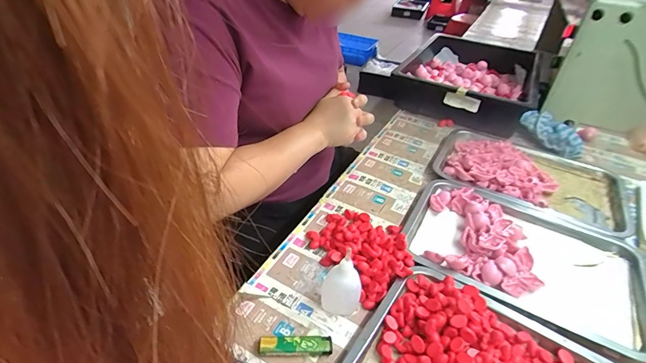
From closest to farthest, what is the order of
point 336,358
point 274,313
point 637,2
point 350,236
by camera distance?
point 336,358 → point 274,313 → point 350,236 → point 637,2

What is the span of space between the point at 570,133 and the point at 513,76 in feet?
1.386

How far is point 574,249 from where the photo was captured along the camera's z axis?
0.591m

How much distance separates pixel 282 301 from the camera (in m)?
0.460

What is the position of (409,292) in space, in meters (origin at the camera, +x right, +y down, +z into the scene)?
(0.109, 0.140, 0.468)

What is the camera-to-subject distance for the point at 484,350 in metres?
0.399

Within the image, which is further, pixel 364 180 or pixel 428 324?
pixel 364 180

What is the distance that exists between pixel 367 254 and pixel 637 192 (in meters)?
0.621

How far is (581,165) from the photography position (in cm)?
80.9

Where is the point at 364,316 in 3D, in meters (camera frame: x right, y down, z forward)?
(0.052, 0.166, 0.455)

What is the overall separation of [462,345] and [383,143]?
46.9 cm

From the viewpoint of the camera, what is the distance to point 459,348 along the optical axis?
15.87 inches

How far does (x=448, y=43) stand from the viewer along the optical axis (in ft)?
4.377

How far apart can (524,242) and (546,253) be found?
35 millimetres

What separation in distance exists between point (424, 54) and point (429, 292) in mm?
1025

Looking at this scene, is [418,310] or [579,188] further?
[579,188]

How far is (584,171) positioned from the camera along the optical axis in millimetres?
788

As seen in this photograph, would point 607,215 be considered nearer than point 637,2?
Yes

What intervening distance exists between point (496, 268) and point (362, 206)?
0.732ft

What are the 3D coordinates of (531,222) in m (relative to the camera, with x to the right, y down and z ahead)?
(0.350, 0.068, 0.629)

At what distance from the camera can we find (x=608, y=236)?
618 mm

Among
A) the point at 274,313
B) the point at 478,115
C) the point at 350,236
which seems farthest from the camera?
the point at 478,115

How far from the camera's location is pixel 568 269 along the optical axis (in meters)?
0.557
